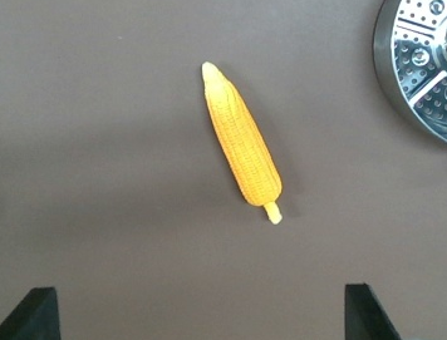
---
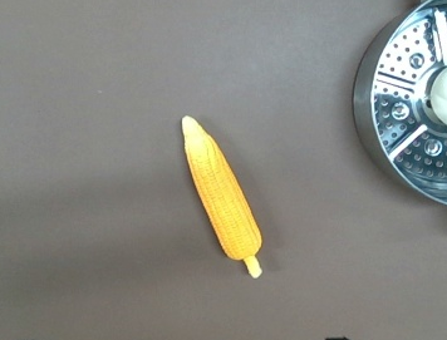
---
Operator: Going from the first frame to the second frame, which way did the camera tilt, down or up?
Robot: up
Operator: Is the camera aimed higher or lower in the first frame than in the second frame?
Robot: lower
